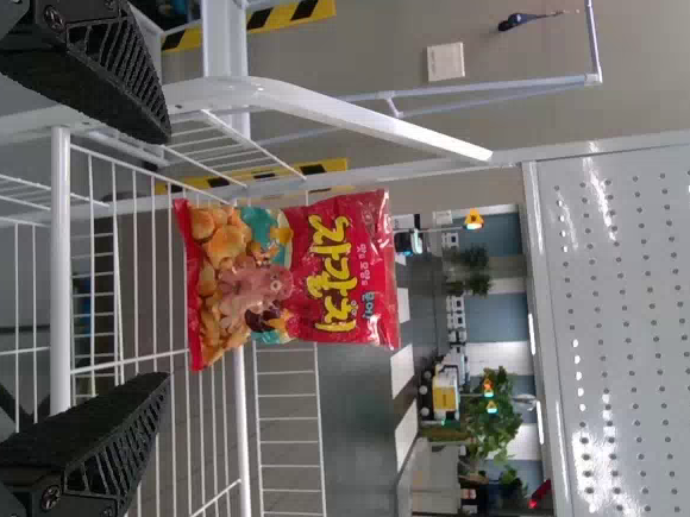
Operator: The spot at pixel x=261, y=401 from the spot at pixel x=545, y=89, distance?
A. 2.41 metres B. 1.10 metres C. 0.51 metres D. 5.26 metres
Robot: B
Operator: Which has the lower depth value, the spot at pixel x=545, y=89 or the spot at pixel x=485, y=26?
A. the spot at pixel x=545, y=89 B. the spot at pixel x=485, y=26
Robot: A
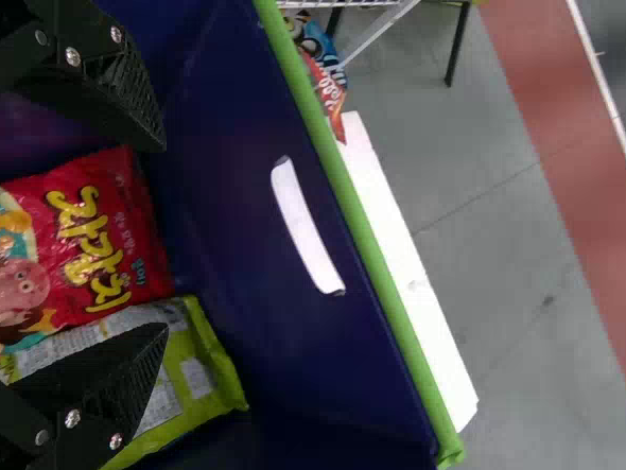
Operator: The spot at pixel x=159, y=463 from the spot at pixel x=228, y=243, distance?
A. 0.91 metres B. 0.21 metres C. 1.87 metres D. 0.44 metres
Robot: B
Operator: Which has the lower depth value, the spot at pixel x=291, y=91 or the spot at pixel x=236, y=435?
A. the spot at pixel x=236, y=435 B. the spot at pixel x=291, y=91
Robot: B
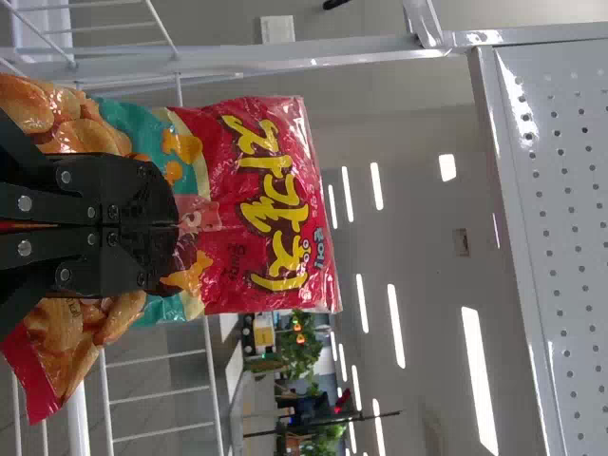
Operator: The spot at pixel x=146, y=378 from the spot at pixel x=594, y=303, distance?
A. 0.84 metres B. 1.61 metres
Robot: A
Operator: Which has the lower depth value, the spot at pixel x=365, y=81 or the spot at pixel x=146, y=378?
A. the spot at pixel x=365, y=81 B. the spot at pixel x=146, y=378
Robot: B
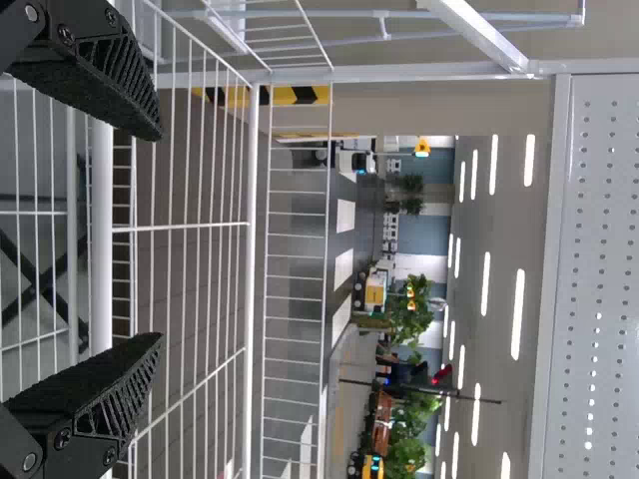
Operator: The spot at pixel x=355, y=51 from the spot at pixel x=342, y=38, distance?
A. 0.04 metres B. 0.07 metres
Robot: B
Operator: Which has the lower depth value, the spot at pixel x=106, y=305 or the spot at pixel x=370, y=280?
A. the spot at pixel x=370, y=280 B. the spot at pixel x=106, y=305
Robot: B
